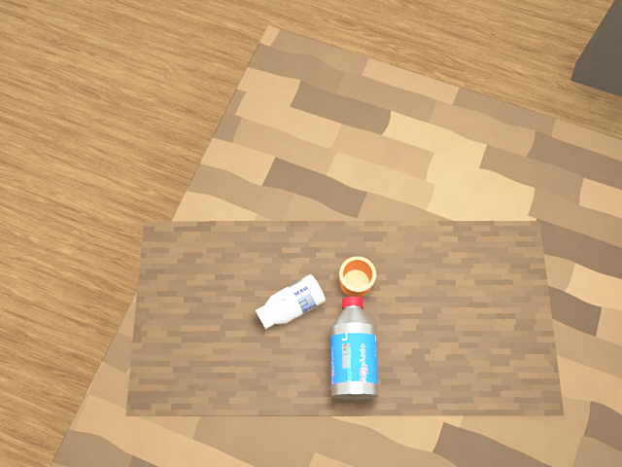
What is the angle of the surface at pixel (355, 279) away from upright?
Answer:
90 deg
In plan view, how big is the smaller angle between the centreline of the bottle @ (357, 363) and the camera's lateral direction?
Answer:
90 deg
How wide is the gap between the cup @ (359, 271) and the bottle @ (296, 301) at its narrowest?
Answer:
1.2 inches
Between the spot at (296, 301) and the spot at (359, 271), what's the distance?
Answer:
4.5 inches
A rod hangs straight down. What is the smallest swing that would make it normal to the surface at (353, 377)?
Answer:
6 deg
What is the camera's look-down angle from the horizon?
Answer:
70 deg
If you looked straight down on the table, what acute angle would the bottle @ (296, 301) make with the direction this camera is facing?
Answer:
61 deg
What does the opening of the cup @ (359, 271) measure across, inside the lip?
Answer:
1.7 inches
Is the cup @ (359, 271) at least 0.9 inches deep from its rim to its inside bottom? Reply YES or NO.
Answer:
YES
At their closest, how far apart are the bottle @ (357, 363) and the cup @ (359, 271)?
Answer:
0.3 inches
